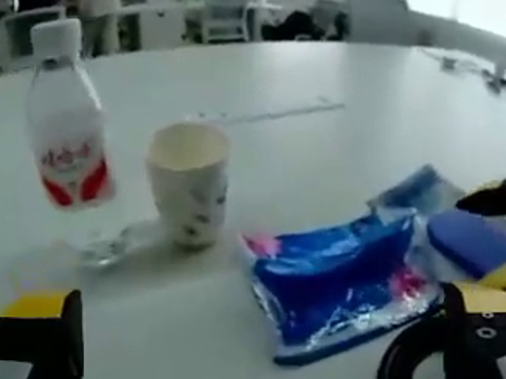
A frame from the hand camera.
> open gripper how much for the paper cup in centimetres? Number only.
5.3
